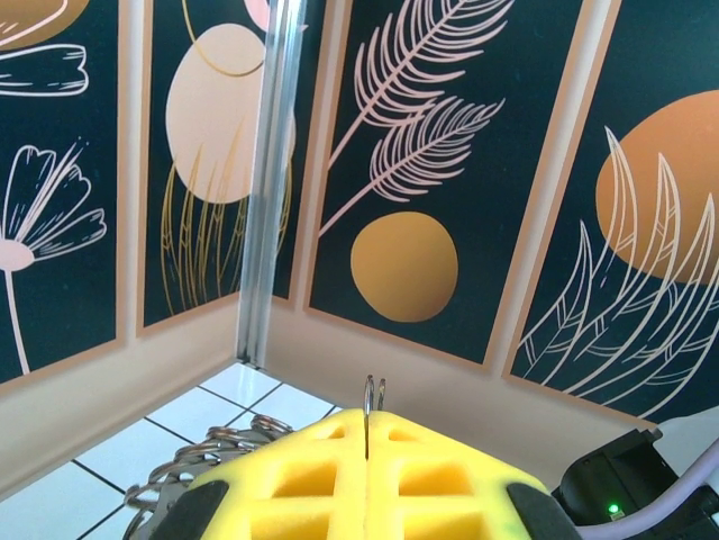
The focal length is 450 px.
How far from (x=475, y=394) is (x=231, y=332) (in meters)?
0.434

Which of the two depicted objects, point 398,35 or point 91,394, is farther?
point 398,35

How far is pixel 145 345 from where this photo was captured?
2.023 ft

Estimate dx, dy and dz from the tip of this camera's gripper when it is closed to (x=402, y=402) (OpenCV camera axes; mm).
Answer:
(75, 185, 657)

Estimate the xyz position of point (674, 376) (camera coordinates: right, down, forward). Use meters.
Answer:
(0.418, 0.136, 0.579)

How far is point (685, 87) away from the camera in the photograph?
20.09 inches

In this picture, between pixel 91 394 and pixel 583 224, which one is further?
pixel 583 224

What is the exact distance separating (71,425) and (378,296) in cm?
45.3

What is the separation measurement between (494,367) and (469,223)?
0.731ft

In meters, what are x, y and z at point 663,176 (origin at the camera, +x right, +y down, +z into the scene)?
(0.374, -0.118, 0.537)

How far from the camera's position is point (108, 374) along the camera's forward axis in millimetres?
568

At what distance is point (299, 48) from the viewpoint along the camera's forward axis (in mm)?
687

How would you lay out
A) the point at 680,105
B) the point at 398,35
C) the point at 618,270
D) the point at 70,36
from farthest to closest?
the point at 398,35 → the point at 618,270 → the point at 680,105 → the point at 70,36

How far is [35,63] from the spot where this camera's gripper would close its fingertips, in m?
0.479

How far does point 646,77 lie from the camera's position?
52.3 centimetres

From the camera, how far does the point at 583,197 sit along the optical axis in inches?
22.77

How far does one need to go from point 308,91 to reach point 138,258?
0.361 m

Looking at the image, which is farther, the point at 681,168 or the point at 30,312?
the point at 681,168

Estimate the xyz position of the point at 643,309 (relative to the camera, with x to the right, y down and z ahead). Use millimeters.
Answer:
(375, 49, 578)

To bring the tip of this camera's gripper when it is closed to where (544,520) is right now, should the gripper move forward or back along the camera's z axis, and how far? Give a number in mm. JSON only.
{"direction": "back", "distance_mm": 38}

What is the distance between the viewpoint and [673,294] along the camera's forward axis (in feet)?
1.836

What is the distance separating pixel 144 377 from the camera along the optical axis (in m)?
0.626

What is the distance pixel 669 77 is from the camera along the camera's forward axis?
1.688ft

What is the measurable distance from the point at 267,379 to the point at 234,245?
0.230 metres

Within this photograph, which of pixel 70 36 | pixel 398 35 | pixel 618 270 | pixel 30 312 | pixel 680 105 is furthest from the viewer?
pixel 398 35

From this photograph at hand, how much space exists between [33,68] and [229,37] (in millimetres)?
273

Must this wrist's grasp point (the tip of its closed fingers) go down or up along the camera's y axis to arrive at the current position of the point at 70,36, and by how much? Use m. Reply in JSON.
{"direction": "up", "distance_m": 0.259}
